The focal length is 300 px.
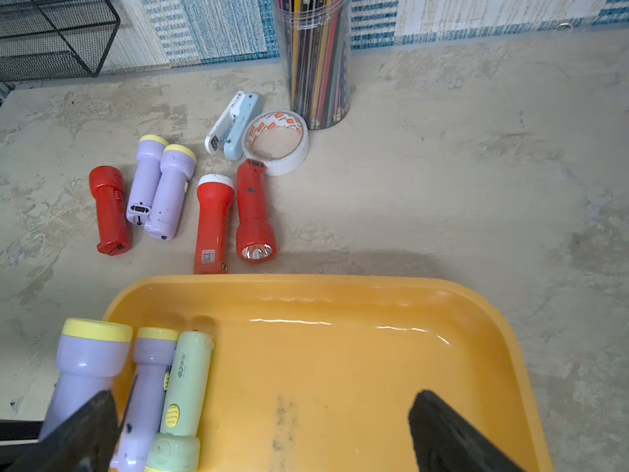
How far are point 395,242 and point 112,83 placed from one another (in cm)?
59.5

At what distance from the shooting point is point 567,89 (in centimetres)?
42.8

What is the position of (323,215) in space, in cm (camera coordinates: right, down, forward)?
(0.8, -2.3, 38.1)

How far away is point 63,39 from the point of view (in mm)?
496

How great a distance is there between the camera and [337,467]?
10.74 inches

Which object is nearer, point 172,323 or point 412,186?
point 172,323

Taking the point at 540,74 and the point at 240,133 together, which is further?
the point at 540,74

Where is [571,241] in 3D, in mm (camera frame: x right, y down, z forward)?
(249, 5, 347)

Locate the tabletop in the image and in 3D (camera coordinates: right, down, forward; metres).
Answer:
[445,183], at (0.149, -0.057, 0.386)

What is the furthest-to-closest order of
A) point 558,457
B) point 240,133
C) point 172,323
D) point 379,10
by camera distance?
point 379,10
point 240,133
point 172,323
point 558,457

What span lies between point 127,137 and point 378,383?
0.506 m

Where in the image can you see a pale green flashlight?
(186, 393)

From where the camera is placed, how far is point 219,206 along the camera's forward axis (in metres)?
0.361

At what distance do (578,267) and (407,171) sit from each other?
182 mm

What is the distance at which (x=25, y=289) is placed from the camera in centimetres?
37.0

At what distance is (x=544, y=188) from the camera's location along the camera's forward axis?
37.4 cm

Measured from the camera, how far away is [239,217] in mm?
357

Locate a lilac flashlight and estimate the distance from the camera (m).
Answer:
[148, 393], 0.273 m

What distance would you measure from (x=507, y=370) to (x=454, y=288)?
0.061 m

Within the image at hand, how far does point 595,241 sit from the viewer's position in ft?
1.133
